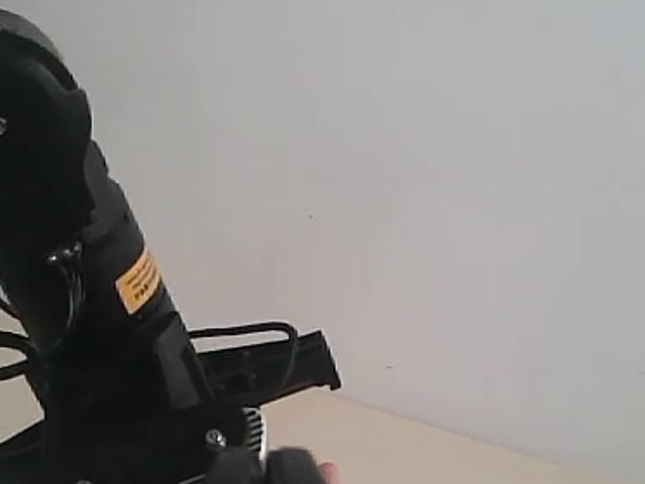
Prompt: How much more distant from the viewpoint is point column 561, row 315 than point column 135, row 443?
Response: 15.2 inches.

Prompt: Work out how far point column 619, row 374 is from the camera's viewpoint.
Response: 27.8 inches.

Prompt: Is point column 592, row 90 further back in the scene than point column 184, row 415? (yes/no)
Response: Yes.

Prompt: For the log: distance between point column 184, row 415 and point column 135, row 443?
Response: 0.8 inches.

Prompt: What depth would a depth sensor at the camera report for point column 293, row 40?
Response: 27.3 inches.

